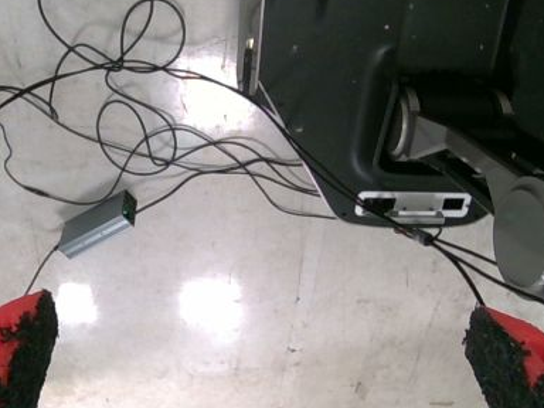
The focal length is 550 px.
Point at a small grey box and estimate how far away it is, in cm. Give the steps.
Pixel: (109, 217)
Endpoints: (60, 244), (135, 203)
Apparent size = √((135 − 60)² + (244 − 203)²) = 85 px
True size ≈ 21.1 cm
Depth = focal length × true size ÷ apparent size = 550 × 21.1 ÷ 85 = 136.5 cm
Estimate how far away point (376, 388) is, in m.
2.000
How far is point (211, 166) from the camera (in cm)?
136.3
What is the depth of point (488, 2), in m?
0.854
